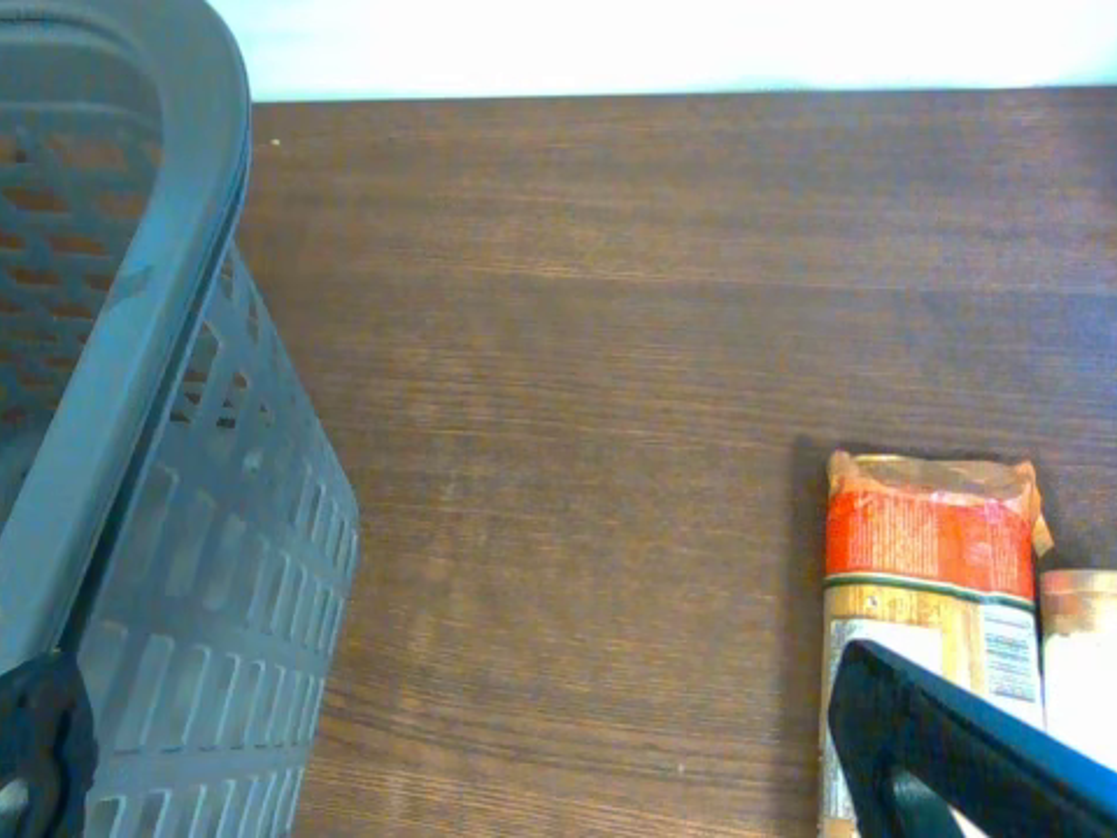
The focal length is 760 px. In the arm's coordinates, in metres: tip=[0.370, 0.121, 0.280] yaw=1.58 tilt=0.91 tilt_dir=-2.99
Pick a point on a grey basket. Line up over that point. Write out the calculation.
Grey basket: at (47, 543)
Spot straight below the gripper: (567, 752)
Gap right in the picture: about -0.069 m
Gap up in the picture: about 0.023 m
Picture right, in the arm's axes = (cos(yaw), sin(yaw)) = (cos(1.58), sin(1.58)) = (-0.009, 1.000)
Picture up, in the arm's axes = (-sin(yaw), cos(yaw)) = (-1.000, -0.009)
Move = gap right * picture right + gap up * picture up = -0.069 * (-0.009, 1.000) + 0.023 * (-1.000, -0.009) = (-0.022, -0.069) m
New position = tip + move = (0.370, 0.121) + (-0.022, -0.069) = (0.348, 0.052) m
Length of the move = sqrt((-0.022)^2 + (-0.069)^2) = 0.072 m
Lined up before the move (within 0.02 m)? 0.072 >= 0.02, so no
